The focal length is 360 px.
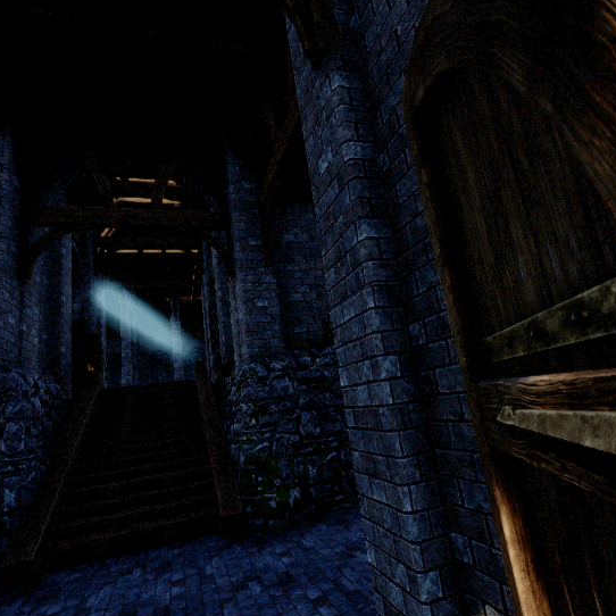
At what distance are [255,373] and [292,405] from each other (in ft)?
3.34

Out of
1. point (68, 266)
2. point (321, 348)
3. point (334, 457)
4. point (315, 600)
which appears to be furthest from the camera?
point (68, 266)

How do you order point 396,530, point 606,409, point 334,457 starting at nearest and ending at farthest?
point 606,409
point 396,530
point 334,457

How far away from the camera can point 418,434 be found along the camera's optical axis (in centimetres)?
272

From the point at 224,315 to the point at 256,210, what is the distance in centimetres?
414

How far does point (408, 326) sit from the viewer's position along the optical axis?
9.71ft

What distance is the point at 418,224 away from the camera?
278cm

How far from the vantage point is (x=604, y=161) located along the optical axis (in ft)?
1.70

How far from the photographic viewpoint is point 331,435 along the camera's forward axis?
24.9 feet

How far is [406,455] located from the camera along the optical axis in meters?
2.64

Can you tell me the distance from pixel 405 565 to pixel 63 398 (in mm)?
9334

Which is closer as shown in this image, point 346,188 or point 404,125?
point 404,125

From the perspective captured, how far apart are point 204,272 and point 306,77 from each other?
13.2 meters

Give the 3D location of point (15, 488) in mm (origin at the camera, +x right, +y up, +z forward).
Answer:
(-4752, -2926, 5605)

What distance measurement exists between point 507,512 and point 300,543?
5.31 meters

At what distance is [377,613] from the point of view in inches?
117

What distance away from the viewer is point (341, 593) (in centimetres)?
402

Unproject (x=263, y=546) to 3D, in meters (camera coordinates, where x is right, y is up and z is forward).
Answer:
(-0.73, -3.83, 5.66)

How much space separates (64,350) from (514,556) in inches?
456

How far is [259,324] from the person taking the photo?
7978 millimetres

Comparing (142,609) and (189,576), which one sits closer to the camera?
(142,609)

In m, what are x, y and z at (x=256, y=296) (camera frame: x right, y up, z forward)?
(-1.17, 0.25, 8.13)

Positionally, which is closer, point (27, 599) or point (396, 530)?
point (396, 530)
